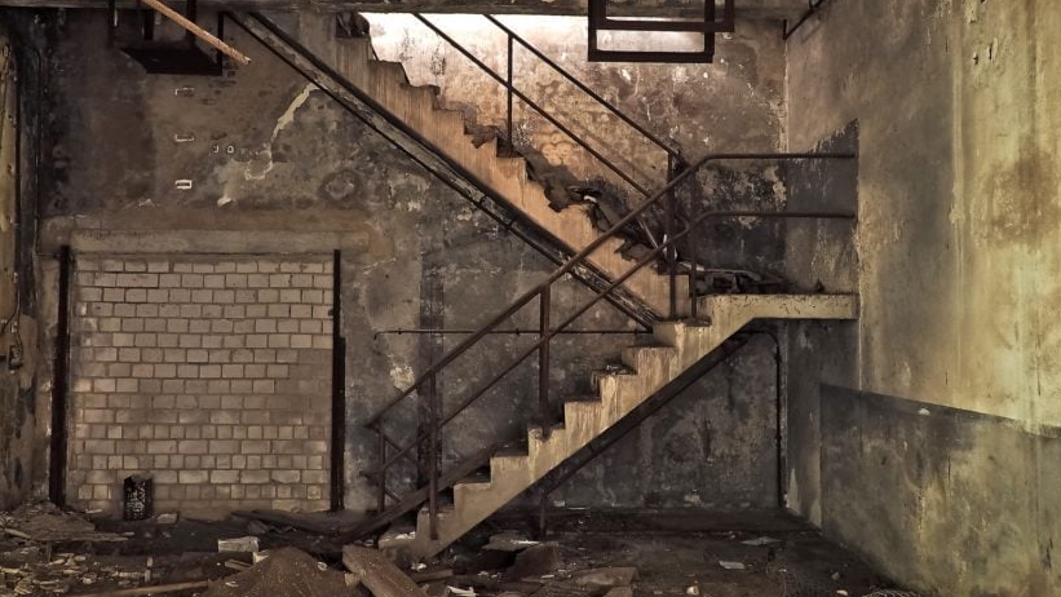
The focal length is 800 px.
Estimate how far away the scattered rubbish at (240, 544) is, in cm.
632.8
